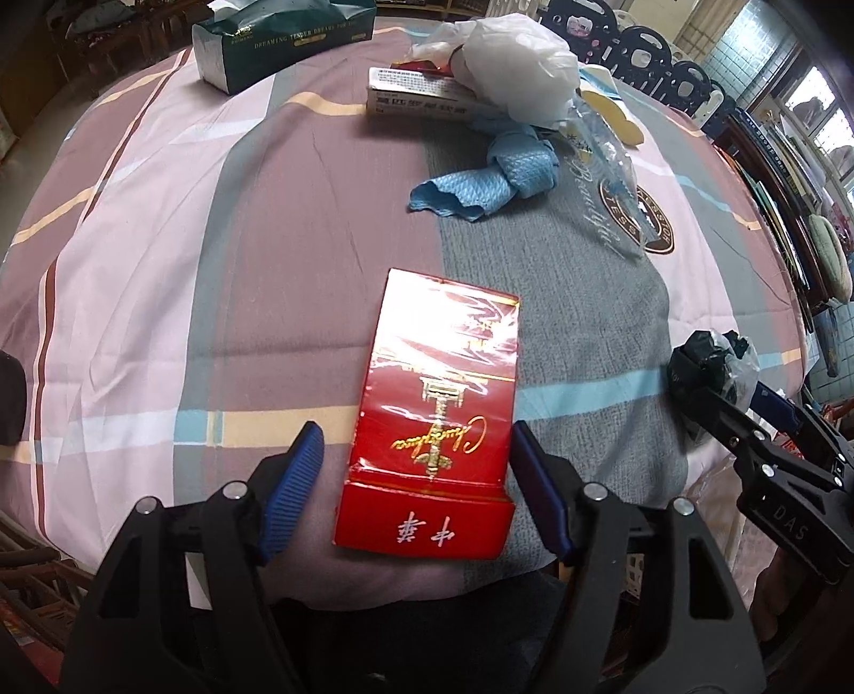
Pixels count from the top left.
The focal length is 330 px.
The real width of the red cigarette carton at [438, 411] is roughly 0.054 m.
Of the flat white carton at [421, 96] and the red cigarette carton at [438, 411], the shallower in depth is the red cigarette carton.
